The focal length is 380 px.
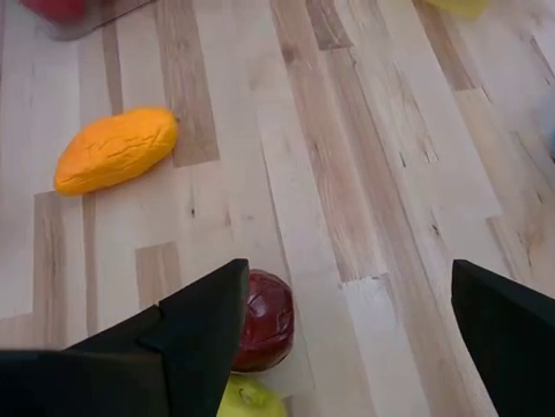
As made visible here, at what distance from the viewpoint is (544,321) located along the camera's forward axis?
63 mm

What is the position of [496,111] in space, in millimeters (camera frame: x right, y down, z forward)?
(243, -108, 393)

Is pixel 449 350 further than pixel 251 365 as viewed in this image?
Yes

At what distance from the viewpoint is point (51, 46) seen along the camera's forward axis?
1.449 ft

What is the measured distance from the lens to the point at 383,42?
0.432 metres

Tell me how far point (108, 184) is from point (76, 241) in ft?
0.193

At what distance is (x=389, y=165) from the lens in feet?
1.231

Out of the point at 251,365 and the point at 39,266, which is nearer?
the point at 251,365

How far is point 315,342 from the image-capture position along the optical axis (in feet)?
1.050

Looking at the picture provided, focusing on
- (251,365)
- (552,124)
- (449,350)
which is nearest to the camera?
(251,365)

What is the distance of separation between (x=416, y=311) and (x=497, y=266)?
91mm

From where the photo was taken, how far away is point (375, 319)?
0.324 meters

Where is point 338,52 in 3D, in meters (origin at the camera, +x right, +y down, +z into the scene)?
(0.071, -0.179, 0.428)

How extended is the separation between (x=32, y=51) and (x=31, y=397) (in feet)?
1.662

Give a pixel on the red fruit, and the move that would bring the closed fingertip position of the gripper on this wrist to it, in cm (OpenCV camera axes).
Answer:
(266, 322), offset (-2.9, 6.0, 15.6)

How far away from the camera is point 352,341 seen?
1.045 feet

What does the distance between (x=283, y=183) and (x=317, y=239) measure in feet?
0.214

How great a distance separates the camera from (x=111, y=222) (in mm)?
366
